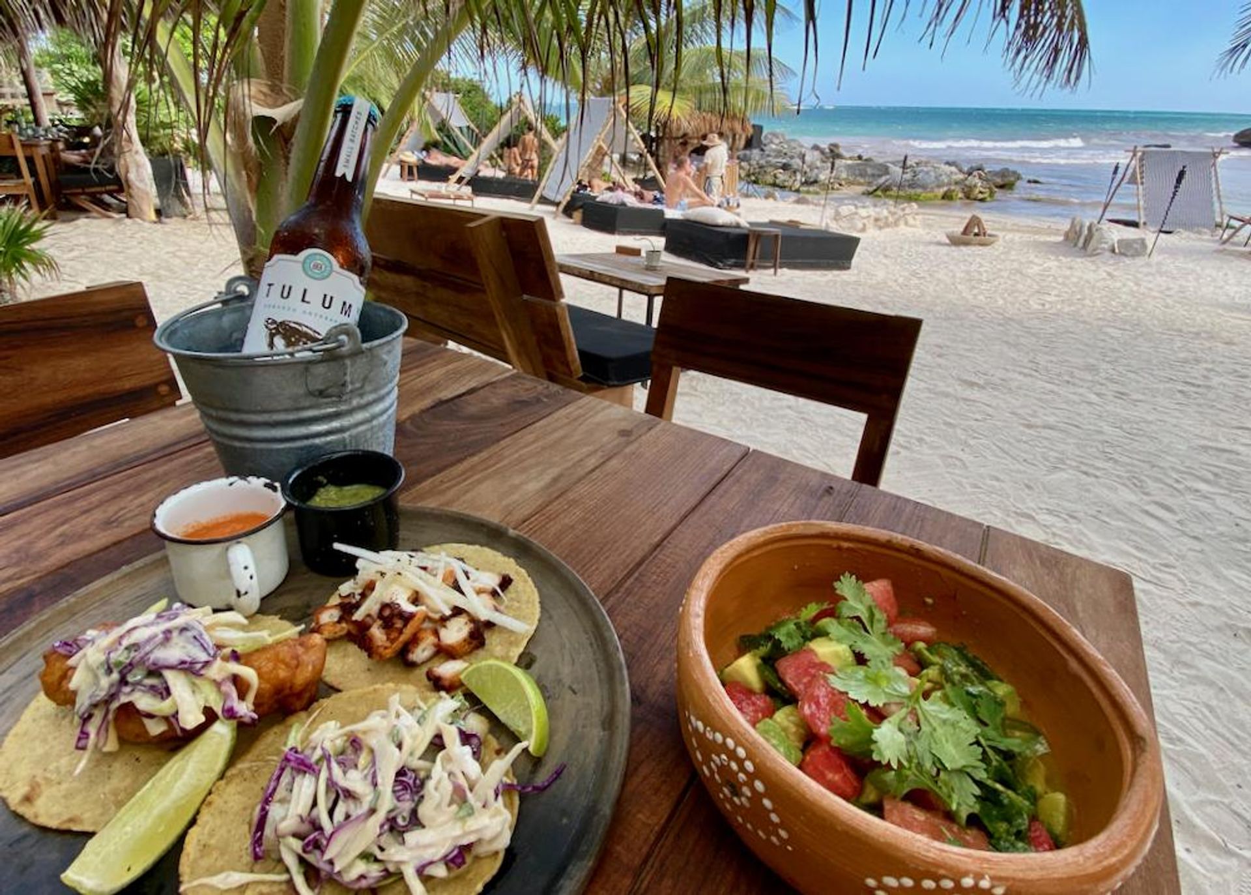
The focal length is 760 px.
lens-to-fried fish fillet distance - 30.7 cm
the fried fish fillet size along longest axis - 11.2 cm
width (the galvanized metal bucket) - 13.2 cm
